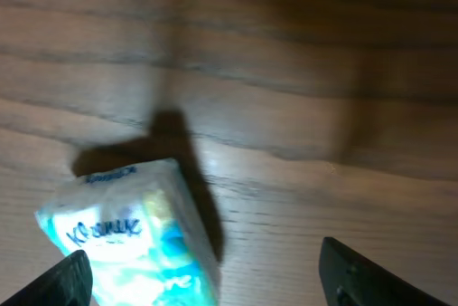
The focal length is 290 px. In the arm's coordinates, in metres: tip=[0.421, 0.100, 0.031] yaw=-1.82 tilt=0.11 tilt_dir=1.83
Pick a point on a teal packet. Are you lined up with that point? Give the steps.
Teal packet: pixel (120, 214)
Where the gripper would land: (205, 198)
Offset right in the picture ≈ -0.028 m
Offset up in the picture ≈ 0.012 m, after correcting for the viewing angle (in raw pixels, the point is below the landing spot)
Picture right, in the arm's axes = (cos(yaw), sin(yaw)) = (cos(-1.82), sin(-1.82)) = (-0.247, -0.969)
Picture up, in the arm's axes = (-sin(yaw), cos(yaw)) = (0.969, -0.247)
Move = offset right · picture right + offset up · picture up = -0.028 · (-0.247, -0.969) + 0.012 · (0.969, -0.247) = (0.019, 0.024) m
Target = tip + move = (0.421, 0.100) + (0.019, 0.024) = (0.440, 0.124) m
Length of the move = √(0.019² + 0.024²) = 0.031 m
Lined up (within 0.02 m)? 0.031 ≥ 0.02, so no
